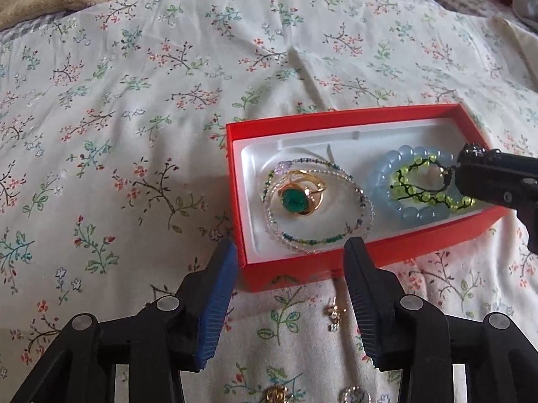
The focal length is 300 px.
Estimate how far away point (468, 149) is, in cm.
14.8
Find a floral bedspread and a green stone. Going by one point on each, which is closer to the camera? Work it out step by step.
Floral bedspread: at (100, 188), depth ≈ 20.0 cm
Green stone: at (293, 199), depth ≈ 16.5 cm
Comparison: 16.5 < 20.0
Closer: green stone
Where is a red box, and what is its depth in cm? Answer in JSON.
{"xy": [298, 269], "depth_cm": 14.7}
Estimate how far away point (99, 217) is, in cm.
18.6
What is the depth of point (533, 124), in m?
0.298
